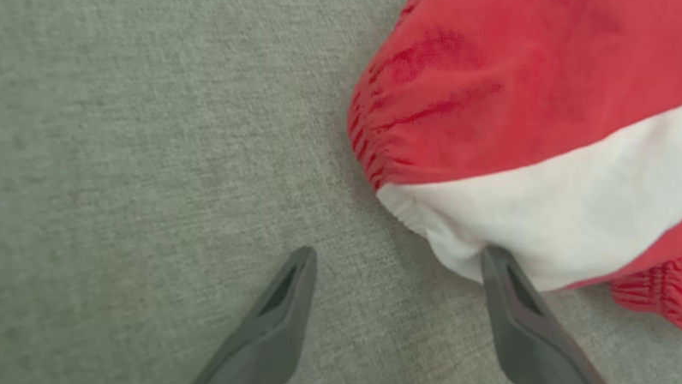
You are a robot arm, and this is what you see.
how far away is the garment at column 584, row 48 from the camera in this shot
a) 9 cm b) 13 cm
a) 9 cm
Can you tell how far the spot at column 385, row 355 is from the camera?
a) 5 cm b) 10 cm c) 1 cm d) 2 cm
b) 10 cm
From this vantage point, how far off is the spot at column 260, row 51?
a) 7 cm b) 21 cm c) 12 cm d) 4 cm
c) 12 cm
